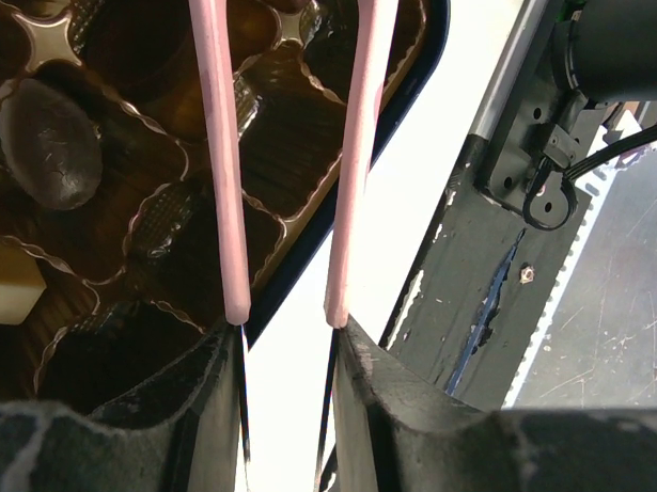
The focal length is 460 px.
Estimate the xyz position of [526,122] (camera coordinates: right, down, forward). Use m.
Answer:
(0.105, -0.066, 0.253)

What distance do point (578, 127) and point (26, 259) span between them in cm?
28.2

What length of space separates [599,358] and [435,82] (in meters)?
0.261

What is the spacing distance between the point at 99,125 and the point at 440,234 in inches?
6.91

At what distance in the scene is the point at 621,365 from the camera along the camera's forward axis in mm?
379

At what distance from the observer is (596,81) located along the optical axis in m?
0.245

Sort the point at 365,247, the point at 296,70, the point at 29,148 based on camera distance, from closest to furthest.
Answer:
1. the point at 29,148
2. the point at 296,70
3. the point at 365,247

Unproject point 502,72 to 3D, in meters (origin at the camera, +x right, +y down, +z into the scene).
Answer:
(0.091, -0.092, 0.249)

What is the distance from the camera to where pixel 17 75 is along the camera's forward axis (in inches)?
4.83

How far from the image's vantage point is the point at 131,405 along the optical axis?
64 mm

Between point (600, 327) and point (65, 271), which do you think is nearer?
point (65, 271)

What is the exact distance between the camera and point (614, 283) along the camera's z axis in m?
0.346

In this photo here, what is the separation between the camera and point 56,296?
0.141m

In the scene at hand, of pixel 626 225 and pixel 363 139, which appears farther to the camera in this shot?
pixel 626 225

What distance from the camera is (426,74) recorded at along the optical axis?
0.158 m

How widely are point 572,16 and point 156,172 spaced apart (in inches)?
9.10

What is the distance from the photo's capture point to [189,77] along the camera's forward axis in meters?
0.140

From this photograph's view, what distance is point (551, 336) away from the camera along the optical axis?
0.323m

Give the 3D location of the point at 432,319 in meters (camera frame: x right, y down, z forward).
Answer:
(0.058, 0.042, 0.265)

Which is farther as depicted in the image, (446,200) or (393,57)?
(446,200)

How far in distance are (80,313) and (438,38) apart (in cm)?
14.7

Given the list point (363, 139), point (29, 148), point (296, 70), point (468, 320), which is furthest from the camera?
point (468, 320)

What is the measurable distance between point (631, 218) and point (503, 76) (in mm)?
164
